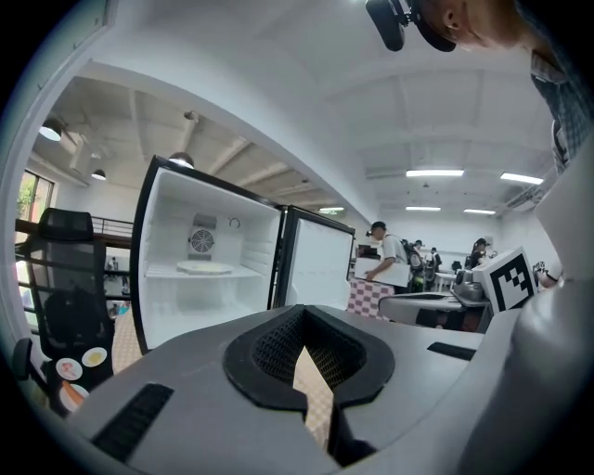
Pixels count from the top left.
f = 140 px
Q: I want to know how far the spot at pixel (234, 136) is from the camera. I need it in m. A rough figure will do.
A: Looks like 2.83 m.
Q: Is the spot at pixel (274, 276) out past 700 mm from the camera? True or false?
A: false
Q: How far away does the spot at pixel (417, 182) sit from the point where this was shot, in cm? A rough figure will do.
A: I'd estimate 342 cm.
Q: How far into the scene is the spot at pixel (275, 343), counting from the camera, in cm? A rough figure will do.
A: About 7 cm.
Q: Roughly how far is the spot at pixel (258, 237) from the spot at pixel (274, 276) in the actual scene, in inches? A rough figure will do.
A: Somewhere around 7 in.
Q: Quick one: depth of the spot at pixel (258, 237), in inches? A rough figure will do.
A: The spot at pixel (258, 237) sits about 21 in away.
